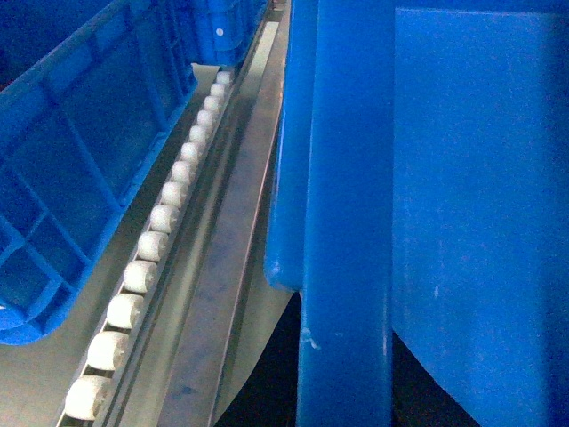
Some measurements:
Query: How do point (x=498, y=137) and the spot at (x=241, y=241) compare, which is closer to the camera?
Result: point (x=498, y=137)
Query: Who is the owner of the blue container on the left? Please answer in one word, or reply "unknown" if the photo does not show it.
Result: Unknown
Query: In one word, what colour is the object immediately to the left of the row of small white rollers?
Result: Blue
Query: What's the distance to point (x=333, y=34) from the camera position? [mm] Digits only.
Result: 68
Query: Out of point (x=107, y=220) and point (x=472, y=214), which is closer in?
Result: point (x=472, y=214)
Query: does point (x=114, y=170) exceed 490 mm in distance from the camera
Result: no
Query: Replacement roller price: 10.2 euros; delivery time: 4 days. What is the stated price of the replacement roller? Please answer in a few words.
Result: 10.2 euros
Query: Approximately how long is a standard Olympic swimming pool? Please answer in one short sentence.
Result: A standard Olympic swimming pool is 50 metres long.
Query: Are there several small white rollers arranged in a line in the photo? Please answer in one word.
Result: Yes
